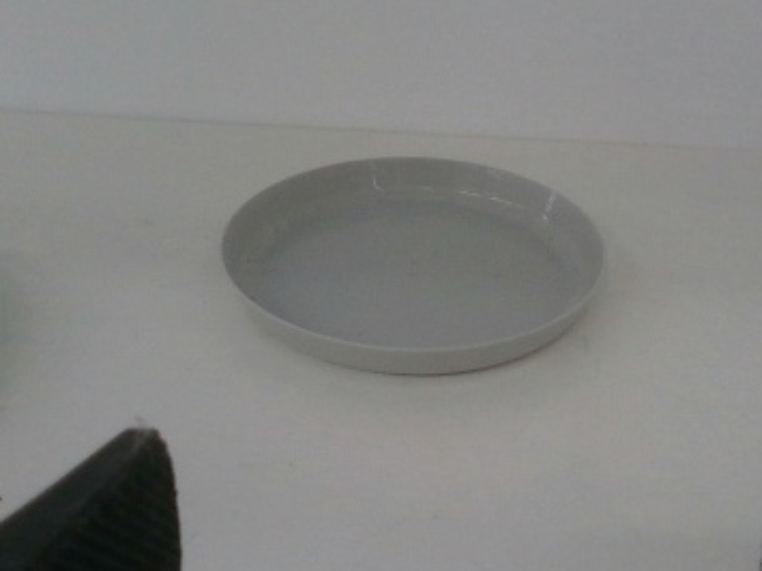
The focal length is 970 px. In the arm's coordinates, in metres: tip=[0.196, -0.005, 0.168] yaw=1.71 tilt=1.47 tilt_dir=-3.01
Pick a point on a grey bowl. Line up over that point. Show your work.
Grey bowl: at (415, 267)
Going straight down, the gripper lands: below the image
Error right in the image ~ -0.005 m
Error up in the image ~ 0.329 m
Image right, in the arm's axes = (cos(yaw), sin(yaw)) = (cos(1.71), sin(1.71)) = (-0.139, 0.990)
Image up, in the arm's axes = (-sin(yaw), cos(yaw)) = (-0.990, -0.139)
Move = error right * image right + error up * image up = -0.005 * (-0.139, 0.990) + 0.329 * (-0.990, -0.139) = (-0.325, -0.051) m
New position = tip + move = (0.196, -0.005) + (-0.325, -0.051) = (-0.129, -0.056) m
Distance to move = sqrt((-0.325)**2 + (-0.051)**2) = 0.329 m
Lined up before the move (within 0.02 m)? 0.329 >= 0.02, so no
